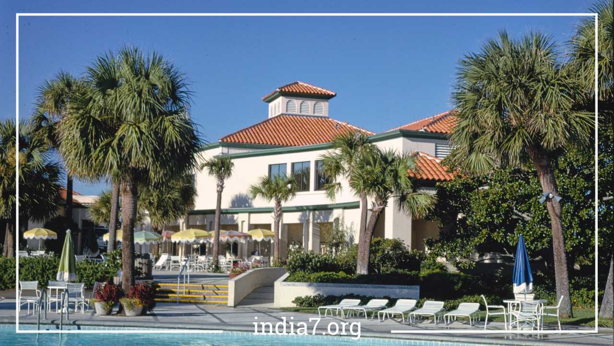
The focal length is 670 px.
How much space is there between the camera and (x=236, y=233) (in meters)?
38.1

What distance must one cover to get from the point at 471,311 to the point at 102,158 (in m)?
10.8

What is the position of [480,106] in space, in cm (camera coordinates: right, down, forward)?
(496, -190, 1919)

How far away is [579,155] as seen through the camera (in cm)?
2309

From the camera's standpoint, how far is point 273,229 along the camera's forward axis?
3869cm

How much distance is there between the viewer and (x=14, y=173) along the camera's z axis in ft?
87.9

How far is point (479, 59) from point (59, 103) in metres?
18.6

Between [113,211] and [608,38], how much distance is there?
64.1ft

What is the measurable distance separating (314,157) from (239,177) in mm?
6819

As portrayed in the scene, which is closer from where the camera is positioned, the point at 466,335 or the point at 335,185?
the point at 466,335

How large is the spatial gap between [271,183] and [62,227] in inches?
516

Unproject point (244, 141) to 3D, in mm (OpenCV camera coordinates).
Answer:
(-4167, -2107, 45031)

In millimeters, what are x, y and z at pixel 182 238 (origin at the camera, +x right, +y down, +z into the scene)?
(-7144, 3730, 38531)

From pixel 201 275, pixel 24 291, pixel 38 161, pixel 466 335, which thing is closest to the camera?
pixel 466 335

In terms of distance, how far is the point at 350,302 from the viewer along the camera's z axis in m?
19.8

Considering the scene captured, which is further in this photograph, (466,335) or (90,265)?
(90,265)

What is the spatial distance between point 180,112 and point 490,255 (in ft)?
53.0

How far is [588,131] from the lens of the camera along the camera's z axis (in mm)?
17984

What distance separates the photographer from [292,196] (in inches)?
1468

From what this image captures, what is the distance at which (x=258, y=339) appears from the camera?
1634 cm

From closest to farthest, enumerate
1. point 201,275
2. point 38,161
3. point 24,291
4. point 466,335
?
1. point 466,335
2. point 24,291
3. point 38,161
4. point 201,275

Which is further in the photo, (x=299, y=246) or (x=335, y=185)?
(x=299, y=246)

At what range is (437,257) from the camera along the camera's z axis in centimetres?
2750
